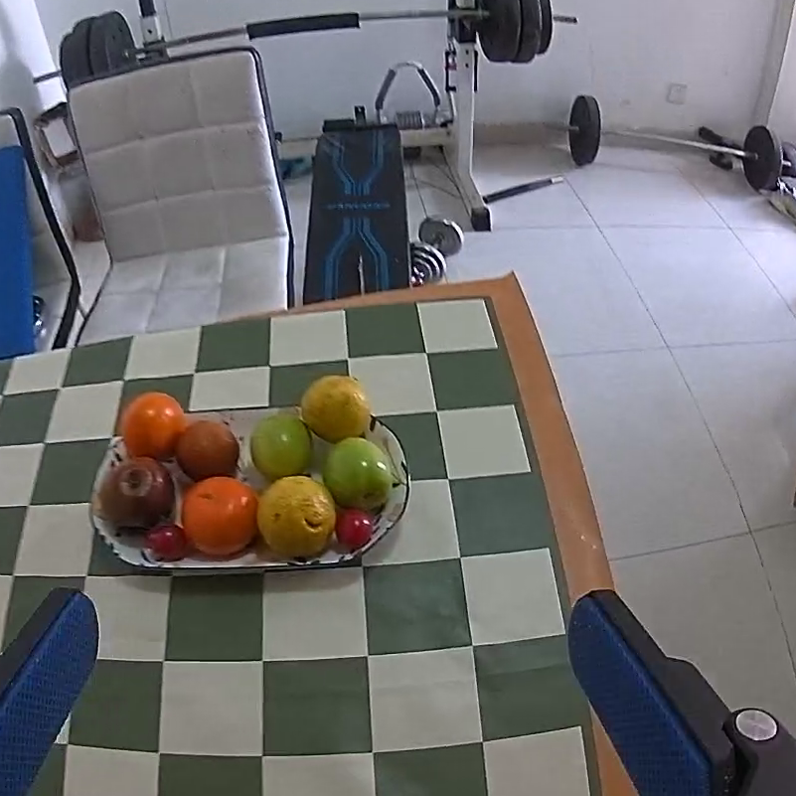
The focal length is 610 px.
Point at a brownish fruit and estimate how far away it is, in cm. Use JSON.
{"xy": [205, 450], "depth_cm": 49.4}
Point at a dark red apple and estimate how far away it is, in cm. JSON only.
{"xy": [138, 491], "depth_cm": 46.4}
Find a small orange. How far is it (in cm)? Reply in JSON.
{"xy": [216, 509], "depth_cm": 45.5}
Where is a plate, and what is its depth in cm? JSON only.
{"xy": [122, 540], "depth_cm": 48.5}
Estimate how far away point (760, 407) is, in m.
1.365
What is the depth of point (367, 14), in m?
1.545
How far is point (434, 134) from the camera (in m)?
2.037
